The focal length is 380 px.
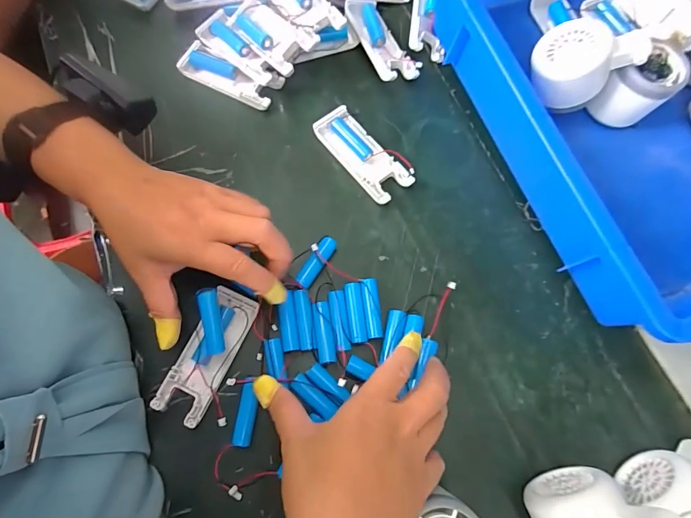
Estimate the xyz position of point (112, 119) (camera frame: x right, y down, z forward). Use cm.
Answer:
(-18.3, -10.9, 28.2)

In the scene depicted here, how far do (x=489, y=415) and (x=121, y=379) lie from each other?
282 mm

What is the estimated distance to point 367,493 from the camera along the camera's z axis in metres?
0.194

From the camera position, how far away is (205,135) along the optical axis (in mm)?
367

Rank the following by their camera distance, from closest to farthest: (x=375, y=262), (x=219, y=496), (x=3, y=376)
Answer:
(x=3, y=376), (x=219, y=496), (x=375, y=262)

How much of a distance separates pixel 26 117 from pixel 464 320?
36.9 centimetres

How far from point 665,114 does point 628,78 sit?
8.9 centimetres

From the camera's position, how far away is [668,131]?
0.398 meters

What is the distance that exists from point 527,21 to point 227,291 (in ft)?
1.354

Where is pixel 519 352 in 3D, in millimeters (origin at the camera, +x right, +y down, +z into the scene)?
(144, 79, 328)

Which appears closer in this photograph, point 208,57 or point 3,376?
point 3,376

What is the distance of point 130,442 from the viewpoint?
0.242 m

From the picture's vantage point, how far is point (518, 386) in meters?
0.321

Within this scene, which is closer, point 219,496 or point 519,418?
point 219,496

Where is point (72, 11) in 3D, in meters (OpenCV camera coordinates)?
(-0.296, -0.267, 0.387)

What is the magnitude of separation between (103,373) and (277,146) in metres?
0.246

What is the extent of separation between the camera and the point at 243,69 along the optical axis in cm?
37.4

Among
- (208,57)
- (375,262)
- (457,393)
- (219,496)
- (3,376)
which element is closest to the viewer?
(3,376)

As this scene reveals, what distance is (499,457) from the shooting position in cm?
30.0

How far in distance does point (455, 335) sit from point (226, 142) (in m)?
0.279

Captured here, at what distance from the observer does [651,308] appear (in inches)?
10.71

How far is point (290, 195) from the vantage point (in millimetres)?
352

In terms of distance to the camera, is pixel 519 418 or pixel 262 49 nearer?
pixel 519 418
